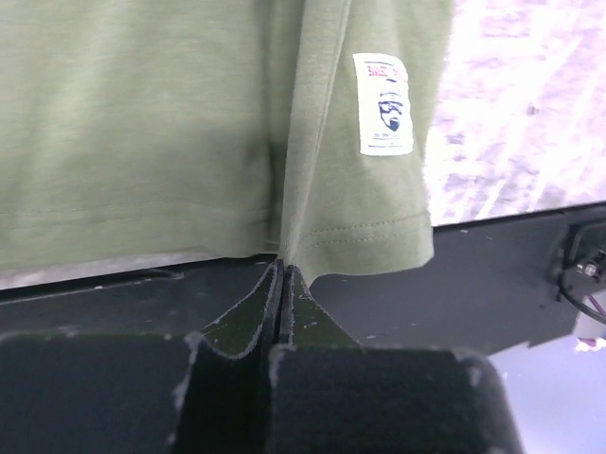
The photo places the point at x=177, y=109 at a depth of 15 cm.
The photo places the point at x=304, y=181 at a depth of 16 cm.
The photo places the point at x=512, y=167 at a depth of 25 cm.
